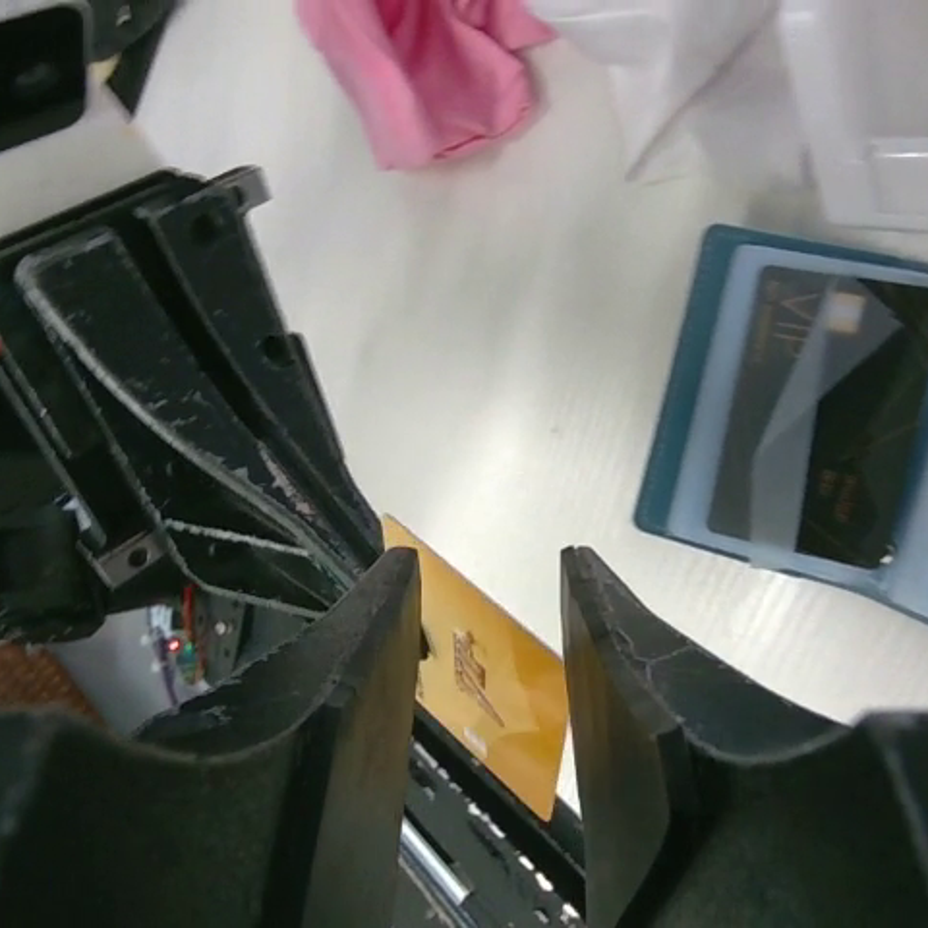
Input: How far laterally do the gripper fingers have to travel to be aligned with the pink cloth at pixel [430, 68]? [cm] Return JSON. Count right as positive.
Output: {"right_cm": -2.7}
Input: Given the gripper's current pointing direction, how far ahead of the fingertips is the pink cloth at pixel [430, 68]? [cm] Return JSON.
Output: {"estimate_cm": 28.1}
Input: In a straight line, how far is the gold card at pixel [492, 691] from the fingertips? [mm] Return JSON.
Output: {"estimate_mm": 49}
